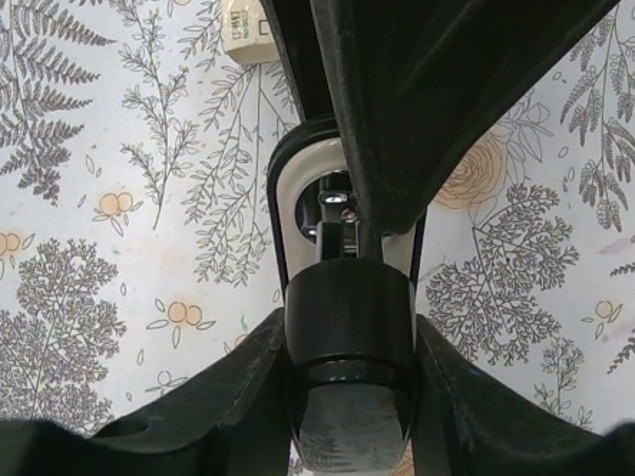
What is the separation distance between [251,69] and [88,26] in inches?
3.31

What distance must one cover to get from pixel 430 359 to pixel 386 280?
0.057 ft

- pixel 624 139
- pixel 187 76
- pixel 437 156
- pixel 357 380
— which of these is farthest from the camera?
pixel 187 76

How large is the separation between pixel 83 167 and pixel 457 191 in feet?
0.580

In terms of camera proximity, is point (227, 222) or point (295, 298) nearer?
point (295, 298)

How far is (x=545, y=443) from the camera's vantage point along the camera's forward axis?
62mm

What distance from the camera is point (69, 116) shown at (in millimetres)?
279

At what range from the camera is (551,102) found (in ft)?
0.806

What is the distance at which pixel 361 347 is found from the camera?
3.91 inches

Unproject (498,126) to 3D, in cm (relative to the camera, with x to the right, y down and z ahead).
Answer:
(8.1, -5.0, 24.9)

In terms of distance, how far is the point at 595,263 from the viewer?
0.784ft

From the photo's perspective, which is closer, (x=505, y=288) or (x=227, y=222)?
(x=505, y=288)

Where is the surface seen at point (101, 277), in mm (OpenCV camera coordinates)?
(-102, 19, 273)

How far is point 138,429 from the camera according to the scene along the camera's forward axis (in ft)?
0.237

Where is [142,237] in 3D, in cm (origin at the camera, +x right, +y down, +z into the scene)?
(-8.2, 0.0, 27.1)

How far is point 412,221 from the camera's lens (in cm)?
13.3

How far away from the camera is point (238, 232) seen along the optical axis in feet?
0.866

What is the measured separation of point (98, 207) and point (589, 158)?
228 mm

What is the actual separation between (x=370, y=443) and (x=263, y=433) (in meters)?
0.028

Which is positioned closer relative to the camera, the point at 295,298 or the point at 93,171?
the point at 295,298

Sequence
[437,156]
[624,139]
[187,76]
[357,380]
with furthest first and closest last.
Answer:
1. [187,76]
2. [624,139]
3. [437,156]
4. [357,380]

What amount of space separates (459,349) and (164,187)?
0.156m

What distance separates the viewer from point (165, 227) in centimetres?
26.9
